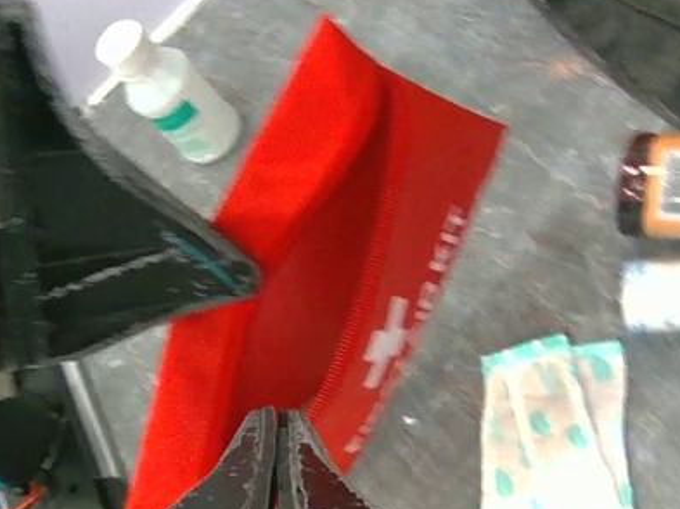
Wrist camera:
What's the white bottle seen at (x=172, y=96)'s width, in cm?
4.1 cm.

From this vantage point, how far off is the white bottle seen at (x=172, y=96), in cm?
44.4 cm.

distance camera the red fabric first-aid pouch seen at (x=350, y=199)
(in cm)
25.2 cm.

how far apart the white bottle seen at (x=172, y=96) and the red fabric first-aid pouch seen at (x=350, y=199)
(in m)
0.233 m.

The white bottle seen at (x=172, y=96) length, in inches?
4.1 in.

